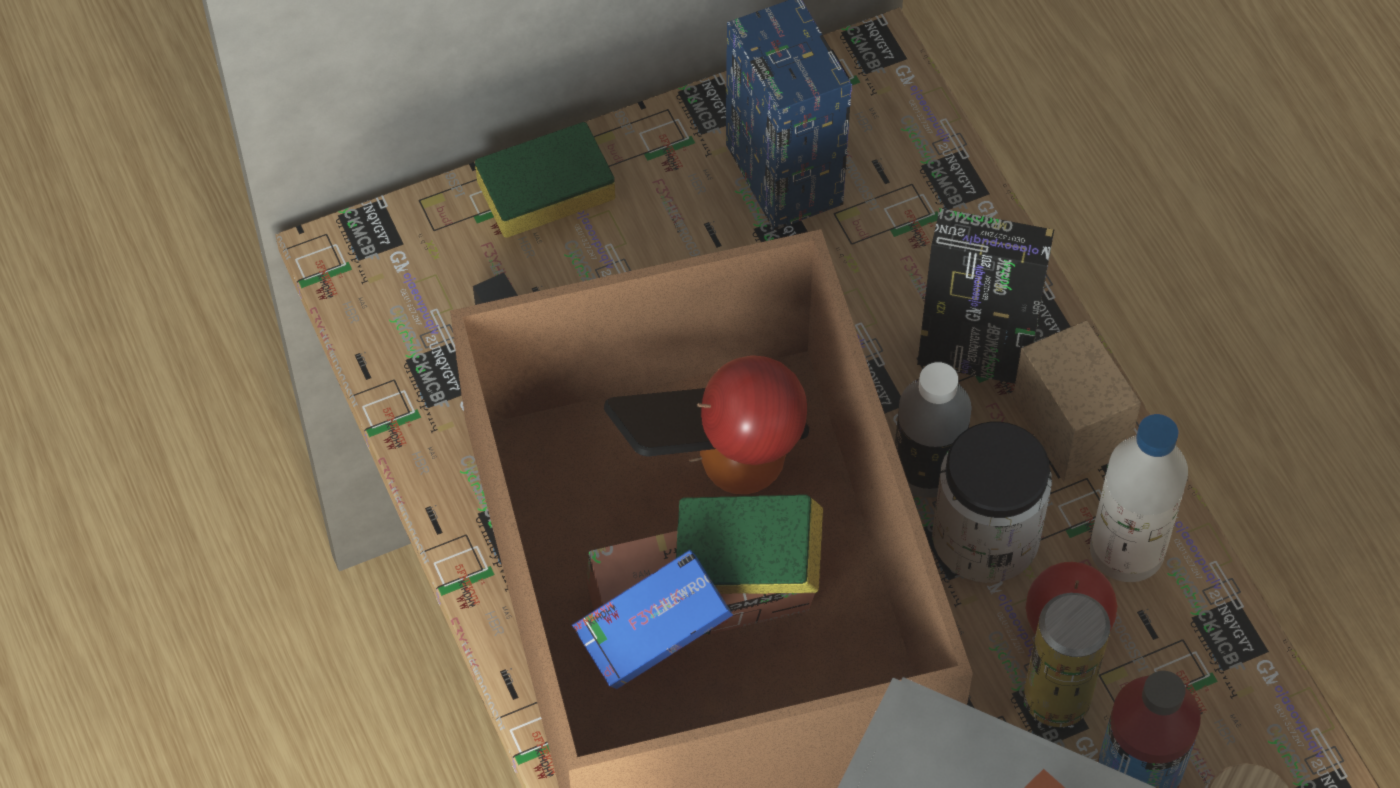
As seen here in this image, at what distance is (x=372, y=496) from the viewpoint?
9.806 feet

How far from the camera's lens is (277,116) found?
2.420 metres

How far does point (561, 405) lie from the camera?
243.3 cm

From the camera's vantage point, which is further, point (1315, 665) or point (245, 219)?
point (245, 219)

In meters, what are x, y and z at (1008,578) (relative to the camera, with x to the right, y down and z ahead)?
(0.246, 0.147, 2.347)

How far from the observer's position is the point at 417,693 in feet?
9.888

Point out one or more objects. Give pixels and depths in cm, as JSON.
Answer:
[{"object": "box", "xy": [787, 112], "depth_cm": 238.6}]

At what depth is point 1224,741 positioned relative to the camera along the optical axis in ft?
7.486

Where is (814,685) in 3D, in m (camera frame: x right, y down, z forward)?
(0.090, 0.228, 2.304)

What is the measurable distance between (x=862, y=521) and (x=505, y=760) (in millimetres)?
732

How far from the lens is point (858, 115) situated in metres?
2.590

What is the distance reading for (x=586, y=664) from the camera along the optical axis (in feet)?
7.590

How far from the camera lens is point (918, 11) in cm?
346.6

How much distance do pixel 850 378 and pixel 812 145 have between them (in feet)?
0.802

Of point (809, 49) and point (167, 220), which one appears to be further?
point (167, 220)

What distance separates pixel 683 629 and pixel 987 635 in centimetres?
29.3

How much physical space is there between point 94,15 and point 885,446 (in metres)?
1.585

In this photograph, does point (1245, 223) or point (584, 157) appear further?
point (1245, 223)
